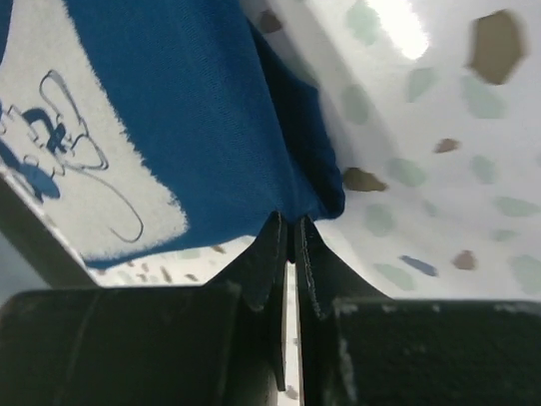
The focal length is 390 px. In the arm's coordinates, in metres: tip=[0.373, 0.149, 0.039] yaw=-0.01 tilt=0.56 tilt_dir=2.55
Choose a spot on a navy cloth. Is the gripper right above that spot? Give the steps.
Navy cloth: pixel (224, 126)
Where the gripper would land: (313, 193)
Error right in the picture ~ -0.035 m
Error up in the picture ~ 0.028 m
Picture right, in the arm's axes = (cos(yaw), sin(yaw)) = (cos(-0.01), sin(-0.01)) = (1.000, -0.010)
Picture up, in the arm's axes = (-sin(yaw), cos(yaw)) = (0.010, 1.000)
Move = error right * picture right + error up * picture up = -0.035 * (1.000, -0.010) + 0.028 * (0.010, 1.000) = (-0.035, 0.028) m
New position = tip + move = (0.373, 0.149) + (-0.035, 0.028) = (0.338, 0.177) m
Distance to move = sqrt((-0.035)**2 + 0.028**2) = 0.045 m
Lined up (within 0.02 m)? 0.045 >= 0.02, so no
